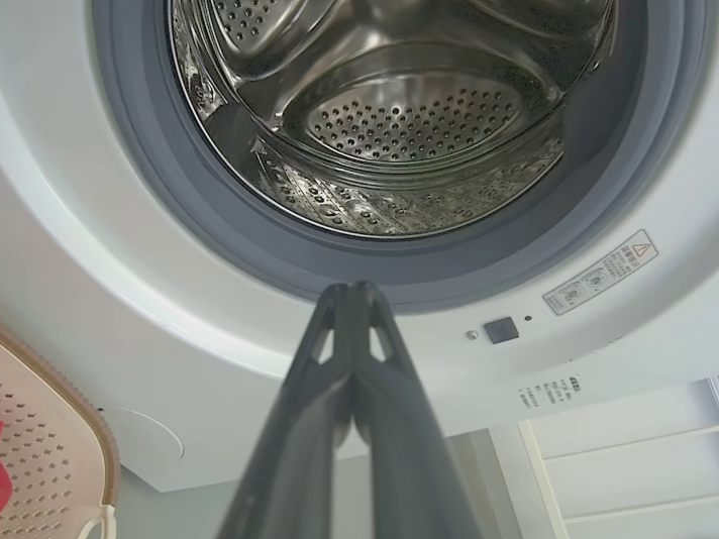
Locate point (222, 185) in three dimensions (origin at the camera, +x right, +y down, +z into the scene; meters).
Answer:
(-0.108, -0.066, 0.393)

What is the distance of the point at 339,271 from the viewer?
0.389 metres

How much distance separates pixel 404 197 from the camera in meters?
0.707

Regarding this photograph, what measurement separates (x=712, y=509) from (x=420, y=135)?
2.307 m

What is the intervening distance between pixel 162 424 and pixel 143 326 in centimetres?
14.3

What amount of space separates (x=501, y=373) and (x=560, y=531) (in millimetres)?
2287

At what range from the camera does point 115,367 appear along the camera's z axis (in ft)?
1.443

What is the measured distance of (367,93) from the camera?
671 millimetres

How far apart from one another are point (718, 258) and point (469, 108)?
42.7 centimetres

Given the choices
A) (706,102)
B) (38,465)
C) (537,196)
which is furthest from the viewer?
(38,465)

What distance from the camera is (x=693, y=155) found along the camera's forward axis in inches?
11.48

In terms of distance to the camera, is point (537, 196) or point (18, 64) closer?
point (18, 64)

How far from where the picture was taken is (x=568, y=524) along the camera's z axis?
230.3 centimetres

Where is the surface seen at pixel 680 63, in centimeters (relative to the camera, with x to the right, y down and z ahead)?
(17.1, -11.0, 26.2)

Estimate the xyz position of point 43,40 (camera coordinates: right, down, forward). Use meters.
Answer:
(-0.187, -0.136, 0.291)

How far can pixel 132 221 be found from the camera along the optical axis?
363 mm

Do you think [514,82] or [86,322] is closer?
[86,322]

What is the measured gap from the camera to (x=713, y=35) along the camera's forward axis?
0.252 metres

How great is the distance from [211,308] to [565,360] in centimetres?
28.3

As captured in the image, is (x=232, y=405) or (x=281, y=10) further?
(x=281, y=10)

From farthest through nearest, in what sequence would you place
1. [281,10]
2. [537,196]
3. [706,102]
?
[281,10], [537,196], [706,102]

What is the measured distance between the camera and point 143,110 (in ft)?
1.027

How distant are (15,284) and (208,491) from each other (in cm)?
43.0
